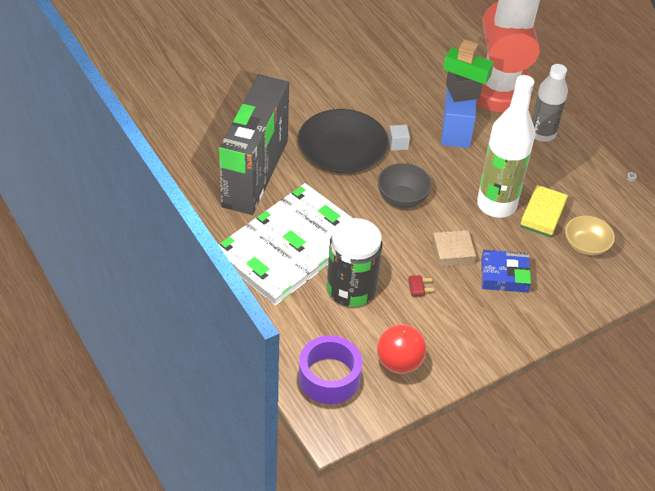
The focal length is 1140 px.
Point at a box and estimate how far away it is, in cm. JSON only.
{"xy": [254, 144], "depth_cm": 199.5}
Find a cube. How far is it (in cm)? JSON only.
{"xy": [399, 137], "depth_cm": 219.6}
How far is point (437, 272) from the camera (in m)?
2.026
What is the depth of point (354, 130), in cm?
223.8
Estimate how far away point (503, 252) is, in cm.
202.7
